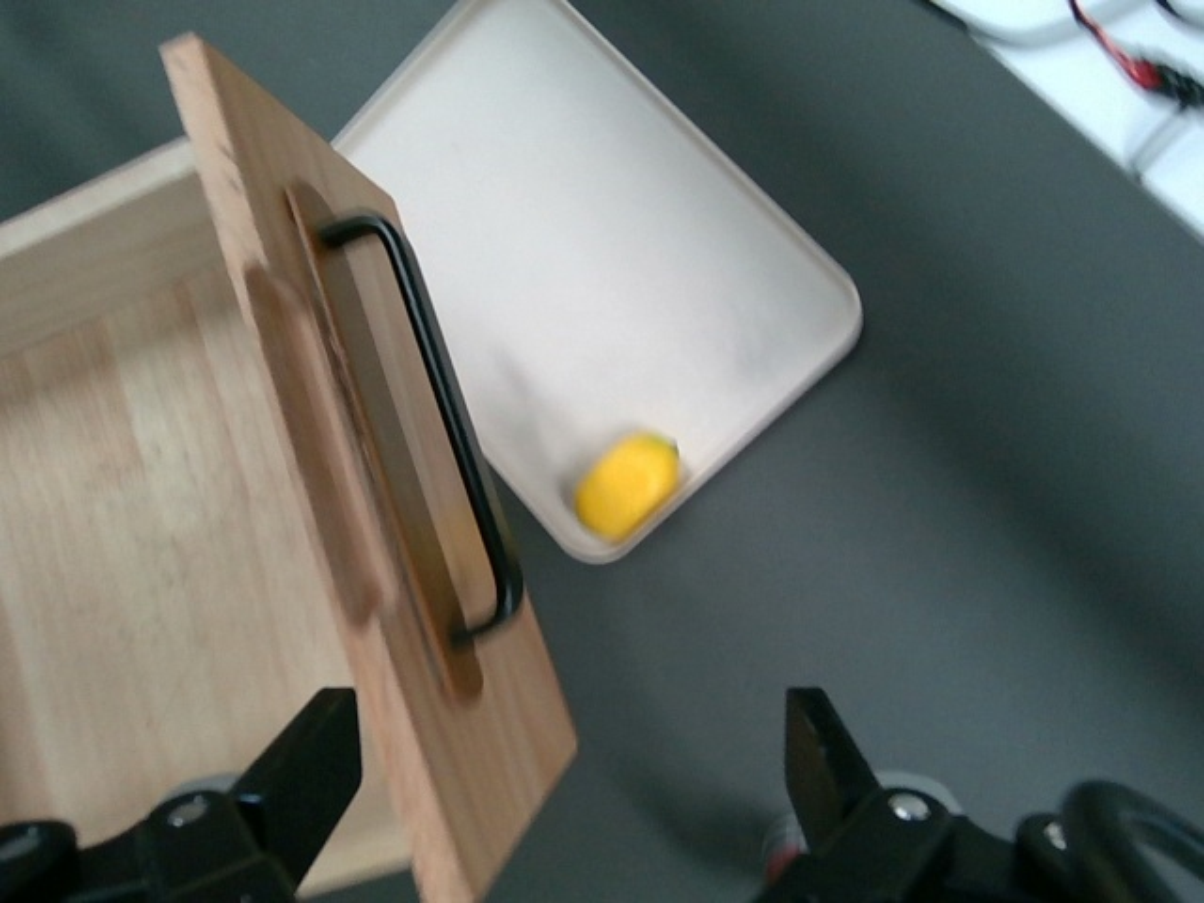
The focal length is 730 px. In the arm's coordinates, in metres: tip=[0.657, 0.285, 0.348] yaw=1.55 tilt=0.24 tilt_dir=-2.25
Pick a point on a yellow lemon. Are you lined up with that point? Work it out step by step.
Yellow lemon: at (629, 484)
Spot straight below the gripper: (700, 536)
Offset right in the picture ≈ -0.041 m
Offset up in the picture ≈ 0.038 m
Picture right, in the arm's axes = (cos(yaw), sin(yaw)) = (cos(1.55), sin(1.55)) = (0.021, 1.000)
Picture up, in the arm's axes = (-sin(yaw), cos(yaw)) = (-1.000, 0.021)
Move = offset right · picture right + offset up · picture up = -0.041 · (0.021, 1.000) + 0.038 · (-1.000, 0.021) = (-0.039, -0.040) m
Target = tip + move = (0.657, 0.285) + (-0.039, -0.040) = (0.618, 0.245) m
Distance to move = √((-0.039)² + (-0.040)²) = 0.056 m
Lined up (within 0.02 m)? 0.056 ≥ 0.02, so no
